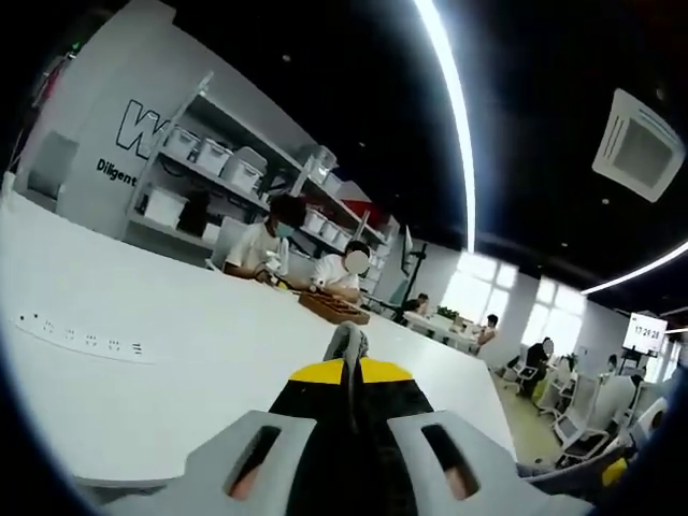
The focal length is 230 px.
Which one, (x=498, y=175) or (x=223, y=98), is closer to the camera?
(x=223, y=98)

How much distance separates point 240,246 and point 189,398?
3.988 ft

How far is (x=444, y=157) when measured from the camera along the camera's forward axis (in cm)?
261.2

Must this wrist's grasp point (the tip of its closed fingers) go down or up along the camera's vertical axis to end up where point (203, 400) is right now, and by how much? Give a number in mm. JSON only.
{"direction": "down", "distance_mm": 142}

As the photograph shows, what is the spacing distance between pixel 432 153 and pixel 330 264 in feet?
6.71

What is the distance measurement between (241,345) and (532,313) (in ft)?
20.02

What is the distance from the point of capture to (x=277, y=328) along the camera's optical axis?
2.070ft

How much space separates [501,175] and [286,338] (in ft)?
10.33

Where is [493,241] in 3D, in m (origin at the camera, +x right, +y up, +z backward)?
(3.219, 0.356, -4.265)

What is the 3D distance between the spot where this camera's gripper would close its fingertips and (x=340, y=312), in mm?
955

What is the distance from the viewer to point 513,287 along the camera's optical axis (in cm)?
450.4

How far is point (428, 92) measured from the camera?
5.584ft

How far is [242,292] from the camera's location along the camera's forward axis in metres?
0.81

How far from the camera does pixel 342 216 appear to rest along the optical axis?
3651 mm

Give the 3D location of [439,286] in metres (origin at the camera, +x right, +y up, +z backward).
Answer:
(2.282, -0.724, -5.345)

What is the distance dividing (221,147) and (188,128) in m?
0.68

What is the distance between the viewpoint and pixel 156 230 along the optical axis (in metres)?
1.72

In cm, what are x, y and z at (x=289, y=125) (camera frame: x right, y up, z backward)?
(-79.5, 180.8, -266.6)

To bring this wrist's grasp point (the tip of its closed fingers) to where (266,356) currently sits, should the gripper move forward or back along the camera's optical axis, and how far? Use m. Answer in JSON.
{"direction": "forward", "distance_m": 0.312}

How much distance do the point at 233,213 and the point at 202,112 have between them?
1.30 metres

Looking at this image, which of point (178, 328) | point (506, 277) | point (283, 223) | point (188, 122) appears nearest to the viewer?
point (178, 328)

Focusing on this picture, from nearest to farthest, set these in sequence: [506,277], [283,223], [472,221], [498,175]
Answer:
1. [283,223]
2. [498,175]
3. [472,221]
4. [506,277]

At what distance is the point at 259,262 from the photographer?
1356 mm

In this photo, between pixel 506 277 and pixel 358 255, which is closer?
pixel 358 255

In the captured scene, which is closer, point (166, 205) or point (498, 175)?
point (166, 205)

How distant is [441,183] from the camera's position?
3233mm

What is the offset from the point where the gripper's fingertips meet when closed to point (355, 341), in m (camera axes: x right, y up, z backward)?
(0.007, 0.005, 0.007)
